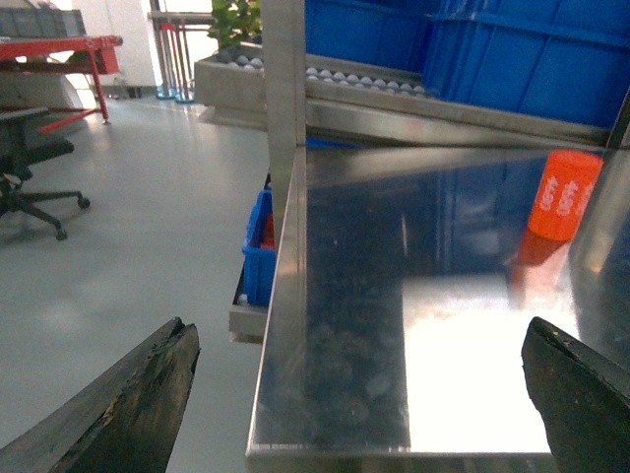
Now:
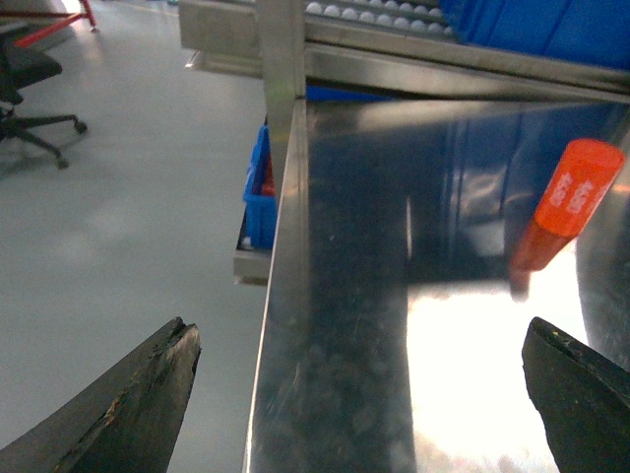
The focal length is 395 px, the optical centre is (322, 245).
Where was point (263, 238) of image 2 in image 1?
[260, 295]
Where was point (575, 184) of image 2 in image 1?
[561, 186]
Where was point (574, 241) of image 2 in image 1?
[568, 244]
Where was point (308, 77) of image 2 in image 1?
[308, 127]
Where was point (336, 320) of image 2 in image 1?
[342, 305]
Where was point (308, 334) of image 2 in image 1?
[315, 316]
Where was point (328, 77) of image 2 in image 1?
[326, 127]
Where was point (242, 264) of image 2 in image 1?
[238, 319]
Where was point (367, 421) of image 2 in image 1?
[380, 386]
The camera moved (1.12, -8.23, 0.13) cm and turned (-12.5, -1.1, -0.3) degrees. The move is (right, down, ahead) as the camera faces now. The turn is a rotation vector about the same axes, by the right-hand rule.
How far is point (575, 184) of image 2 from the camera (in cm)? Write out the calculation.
Match in image 1: (561, 186)
Lens distortion: small
Without the rotation = (561, 186) rotated by (12.5, 1.1, 0.3) degrees = (587, 93)
Parallax in y = 93 − 184 = -91 px
Pixels from centre = 93 − 245 = -152 px
Depth = (focal length × move down − pixels from centre × move ahead) / parallax = (395 × (-8.23) − (-152) × 0.13) / (-91) = (-3250.85 − (-19.76)) / (-91) = -3231.09 / (-91) = 35.5 cm
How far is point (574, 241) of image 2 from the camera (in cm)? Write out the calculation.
Match in image 1: (568, 244)
Lens distortion: small
Without the rotation = (568, 244) rotated by (12.5, 1.1, 0.3) degrees = (585, 157)
Parallax in y = 157 − 241 = -84 px
Pixels from centre = 157 − 245 = -88 px
Depth = (focal length × move down − pixels from centre × move ahead) / parallax = (395 × (-8.23) − (-88) × 0.13) / (-84) = (-3250.85 − (-11.44)) / (-84) = -3239.41 / (-84) = 38.6 cm
